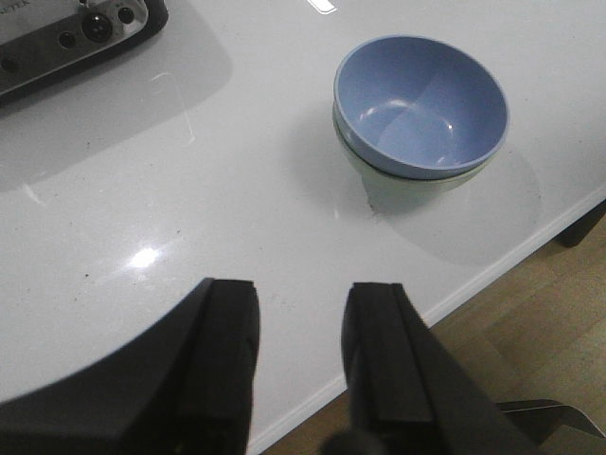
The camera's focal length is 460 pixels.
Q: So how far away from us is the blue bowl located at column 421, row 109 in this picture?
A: About 40.8 cm
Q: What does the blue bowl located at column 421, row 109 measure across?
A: About 13.4 cm
